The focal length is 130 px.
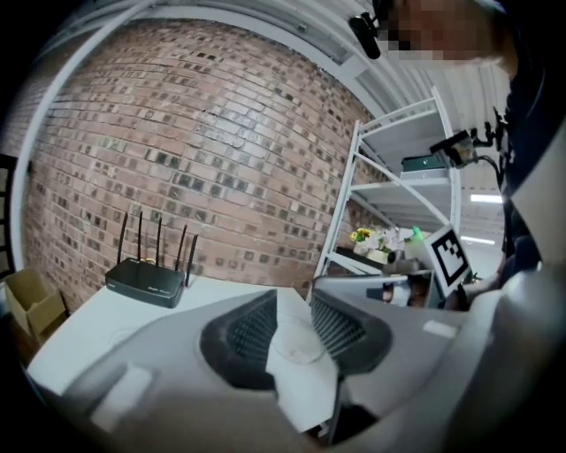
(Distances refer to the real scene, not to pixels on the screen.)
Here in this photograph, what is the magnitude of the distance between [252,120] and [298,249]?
0.701m

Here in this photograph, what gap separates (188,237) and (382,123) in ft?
4.189

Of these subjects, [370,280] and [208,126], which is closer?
[370,280]

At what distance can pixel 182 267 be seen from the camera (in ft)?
1.601

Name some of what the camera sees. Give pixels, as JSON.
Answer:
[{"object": "black router", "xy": [146, 281]}]

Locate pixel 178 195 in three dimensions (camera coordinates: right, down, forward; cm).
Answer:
(-45.0, -12.1, 45.5)

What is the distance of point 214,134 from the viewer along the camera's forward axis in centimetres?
47.8

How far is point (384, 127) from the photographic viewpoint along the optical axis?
581 mm

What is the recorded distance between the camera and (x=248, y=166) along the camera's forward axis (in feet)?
1.852

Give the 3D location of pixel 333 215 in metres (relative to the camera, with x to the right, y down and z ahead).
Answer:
(0.274, -0.056, 0.752)

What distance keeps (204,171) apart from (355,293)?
2.073ft

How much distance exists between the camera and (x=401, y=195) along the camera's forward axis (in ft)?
1.839

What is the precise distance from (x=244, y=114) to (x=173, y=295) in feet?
2.555

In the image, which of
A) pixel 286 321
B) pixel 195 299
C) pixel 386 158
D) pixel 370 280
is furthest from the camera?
pixel 386 158

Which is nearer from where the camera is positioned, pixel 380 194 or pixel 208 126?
pixel 208 126

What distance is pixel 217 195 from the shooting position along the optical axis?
1.727 ft

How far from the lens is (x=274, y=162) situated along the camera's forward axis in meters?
0.609

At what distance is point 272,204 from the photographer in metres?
0.633
